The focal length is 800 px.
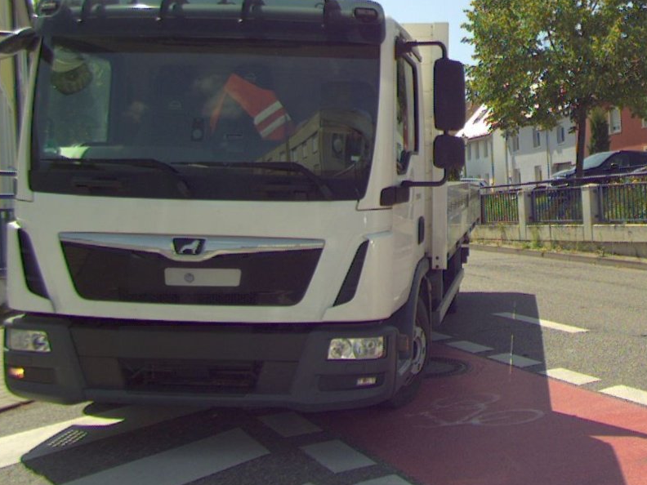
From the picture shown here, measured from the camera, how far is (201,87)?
6.17 m

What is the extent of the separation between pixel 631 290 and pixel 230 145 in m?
6.80

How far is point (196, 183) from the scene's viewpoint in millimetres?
4841

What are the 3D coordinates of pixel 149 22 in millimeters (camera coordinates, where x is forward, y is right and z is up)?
(5073, -1019, 1276)

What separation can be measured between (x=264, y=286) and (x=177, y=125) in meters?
1.76

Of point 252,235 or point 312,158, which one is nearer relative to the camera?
point 252,235

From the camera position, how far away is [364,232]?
467 centimetres

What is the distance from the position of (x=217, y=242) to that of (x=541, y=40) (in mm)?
17809

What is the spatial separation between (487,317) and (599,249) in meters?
7.88

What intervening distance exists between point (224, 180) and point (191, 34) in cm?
89

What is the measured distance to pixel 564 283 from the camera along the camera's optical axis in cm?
1148

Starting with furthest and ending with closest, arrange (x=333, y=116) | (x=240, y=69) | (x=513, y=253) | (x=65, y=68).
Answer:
(x=513, y=253)
(x=240, y=69)
(x=333, y=116)
(x=65, y=68)

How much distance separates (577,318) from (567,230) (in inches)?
351

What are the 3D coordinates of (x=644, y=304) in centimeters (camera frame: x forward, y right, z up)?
(939, 391, -76)

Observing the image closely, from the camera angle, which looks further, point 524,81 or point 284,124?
point 524,81

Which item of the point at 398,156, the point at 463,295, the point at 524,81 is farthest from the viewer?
the point at 524,81

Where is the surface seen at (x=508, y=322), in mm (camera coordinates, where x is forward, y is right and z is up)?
(8463, 1971, -832)

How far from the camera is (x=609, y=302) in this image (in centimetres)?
965

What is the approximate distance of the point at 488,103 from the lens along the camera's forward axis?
23422 millimetres

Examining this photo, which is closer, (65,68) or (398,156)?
(398,156)

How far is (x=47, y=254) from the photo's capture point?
5.10m

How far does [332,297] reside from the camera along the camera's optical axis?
4725 mm

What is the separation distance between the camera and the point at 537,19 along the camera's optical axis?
717 inches
